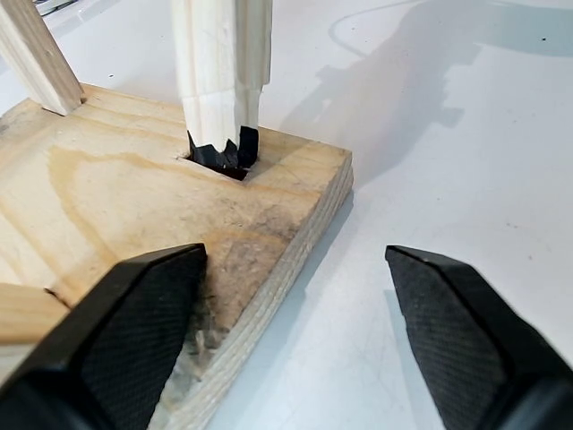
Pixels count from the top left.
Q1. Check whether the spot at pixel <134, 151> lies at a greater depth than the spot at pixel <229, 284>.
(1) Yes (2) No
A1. 1

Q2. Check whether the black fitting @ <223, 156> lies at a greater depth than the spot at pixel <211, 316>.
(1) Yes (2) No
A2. 1

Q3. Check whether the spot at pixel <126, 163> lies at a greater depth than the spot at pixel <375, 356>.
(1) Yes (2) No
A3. 1

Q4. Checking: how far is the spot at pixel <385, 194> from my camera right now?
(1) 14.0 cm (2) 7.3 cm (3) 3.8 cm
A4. 1

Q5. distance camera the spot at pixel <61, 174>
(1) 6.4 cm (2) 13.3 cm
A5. 2

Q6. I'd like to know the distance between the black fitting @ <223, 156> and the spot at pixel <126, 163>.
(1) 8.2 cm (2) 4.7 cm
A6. 2

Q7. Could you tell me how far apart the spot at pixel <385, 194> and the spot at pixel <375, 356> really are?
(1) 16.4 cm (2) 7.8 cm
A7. 2

